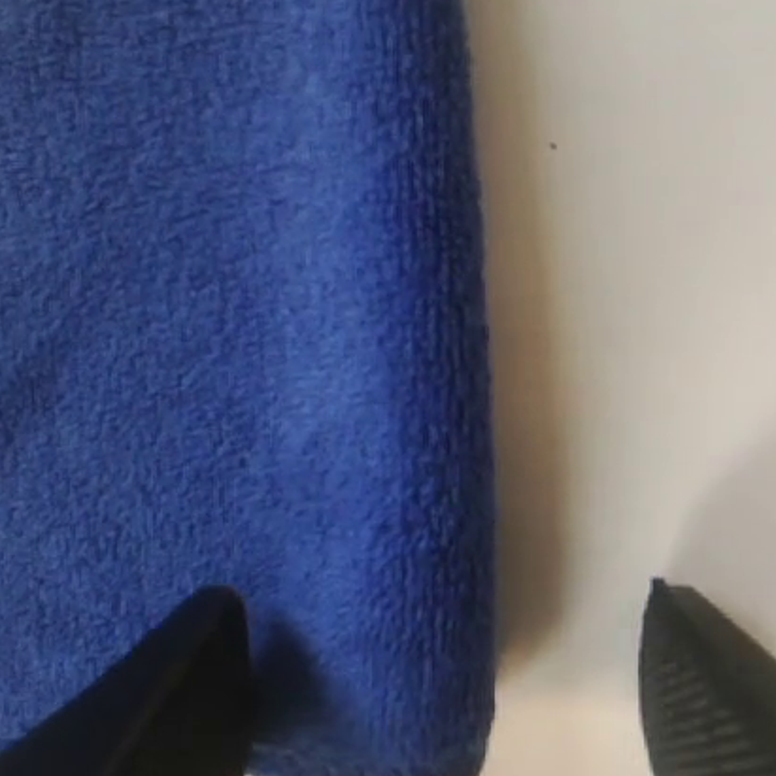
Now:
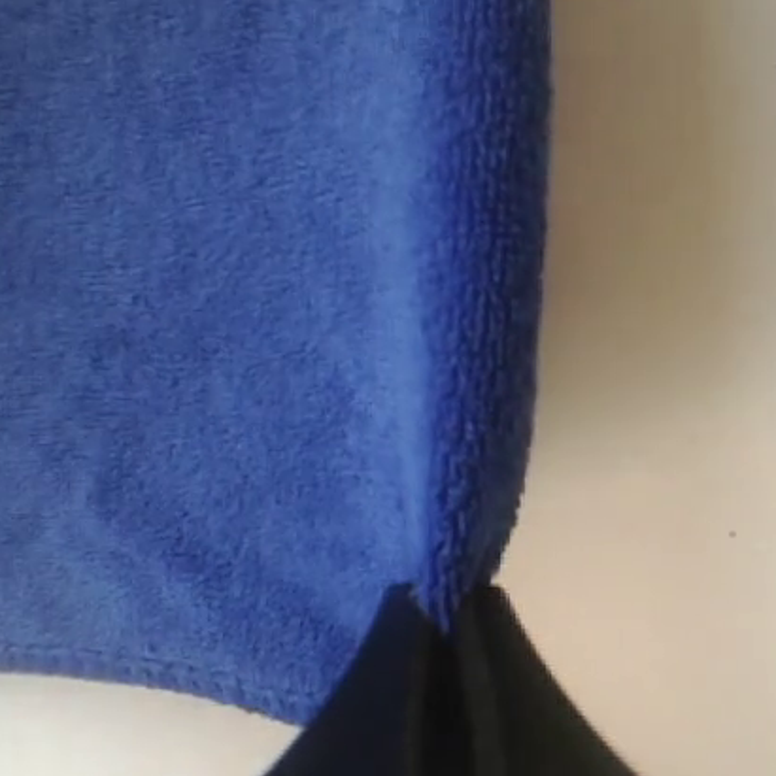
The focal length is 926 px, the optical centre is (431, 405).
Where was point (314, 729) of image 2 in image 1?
on the gripper
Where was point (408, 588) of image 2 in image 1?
on the gripper
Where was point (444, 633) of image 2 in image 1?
on the gripper
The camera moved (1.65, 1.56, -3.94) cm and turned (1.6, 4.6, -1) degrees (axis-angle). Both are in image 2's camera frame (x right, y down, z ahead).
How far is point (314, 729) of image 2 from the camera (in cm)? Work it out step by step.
Same point in image 1: it moves with the camera, so can't triangulate
Estimated depth ≈ 8.3 cm
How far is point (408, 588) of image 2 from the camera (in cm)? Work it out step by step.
Same point in image 1: it moves with the camera, so can't triangulate
Estimated depth ≈ 11.4 cm
